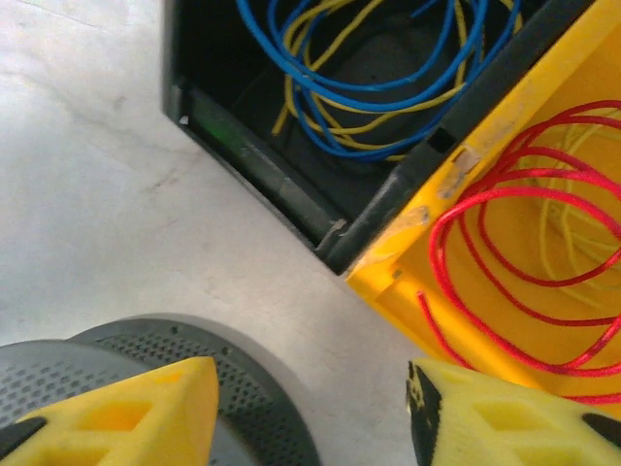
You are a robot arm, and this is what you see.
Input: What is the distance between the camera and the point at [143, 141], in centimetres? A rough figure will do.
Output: Approximately 22 cm.
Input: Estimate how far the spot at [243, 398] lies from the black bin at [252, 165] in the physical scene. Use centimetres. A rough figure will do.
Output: Around 12 cm, point to point.
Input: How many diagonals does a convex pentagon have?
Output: A convex pentagon has five diagonals.
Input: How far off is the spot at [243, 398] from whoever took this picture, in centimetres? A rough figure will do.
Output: The camera is 19 cm from the spot at [243, 398].
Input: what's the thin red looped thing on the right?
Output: a red cord
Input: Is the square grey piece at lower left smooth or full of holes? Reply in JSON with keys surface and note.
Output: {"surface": "full of holes", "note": "the grey piece at lower left is round, not square"}
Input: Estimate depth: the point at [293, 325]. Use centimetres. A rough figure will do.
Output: Roughly 20 cm.
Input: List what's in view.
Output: A black bin with blue and yellow cords, a yellow bin with red and yellow cords, dark grey round perforated pieces, yellow gripper fingers and a pale surface.
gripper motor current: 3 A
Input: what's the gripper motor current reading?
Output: 3 A
